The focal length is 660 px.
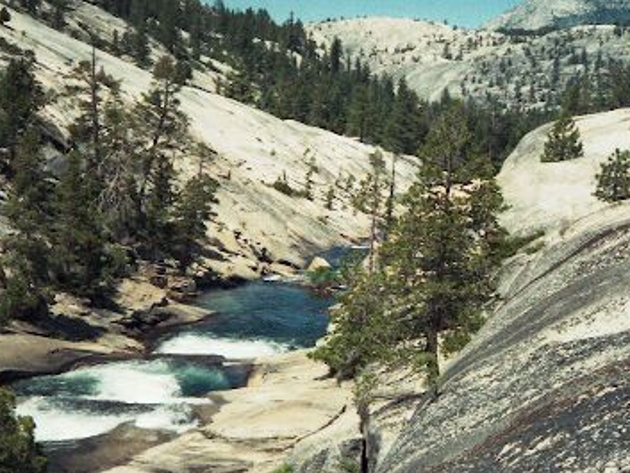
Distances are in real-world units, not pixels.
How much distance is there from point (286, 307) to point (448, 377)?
157 ft

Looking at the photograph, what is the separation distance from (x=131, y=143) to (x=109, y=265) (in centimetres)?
2125

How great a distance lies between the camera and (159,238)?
71000 millimetres

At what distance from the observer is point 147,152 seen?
3021 inches

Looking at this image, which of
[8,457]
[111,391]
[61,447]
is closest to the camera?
[8,457]

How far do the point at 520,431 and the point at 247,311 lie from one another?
5433cm

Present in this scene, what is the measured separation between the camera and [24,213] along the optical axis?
53752 millimetres

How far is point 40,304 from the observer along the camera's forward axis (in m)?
51.5

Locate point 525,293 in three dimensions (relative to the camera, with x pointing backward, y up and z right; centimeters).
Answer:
(-2313, -205, 751)

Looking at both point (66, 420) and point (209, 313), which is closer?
point (66, 420)

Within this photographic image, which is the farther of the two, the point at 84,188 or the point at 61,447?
the point at 84,188

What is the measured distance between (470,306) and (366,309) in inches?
269

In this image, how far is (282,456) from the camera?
106 feet

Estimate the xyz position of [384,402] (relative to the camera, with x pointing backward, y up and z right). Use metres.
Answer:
(-25.75, -6.62, 2.78)

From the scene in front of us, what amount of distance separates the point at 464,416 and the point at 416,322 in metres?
11.4

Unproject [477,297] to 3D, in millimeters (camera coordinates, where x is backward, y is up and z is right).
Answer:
(-25369, -2383, 6344)

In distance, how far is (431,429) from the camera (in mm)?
15975

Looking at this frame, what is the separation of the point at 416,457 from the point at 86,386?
34.3 metres

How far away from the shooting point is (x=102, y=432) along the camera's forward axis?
121 feet

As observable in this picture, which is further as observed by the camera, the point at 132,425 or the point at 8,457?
the point at 132,425

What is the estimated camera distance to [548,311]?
721 inches

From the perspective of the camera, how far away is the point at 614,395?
10641 mm

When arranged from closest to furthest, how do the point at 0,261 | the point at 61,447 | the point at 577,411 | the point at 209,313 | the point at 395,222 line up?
the point at 577,411 < the point at 395,222 < the point at 61,447 < the point at 0,261 < the point at 209,313
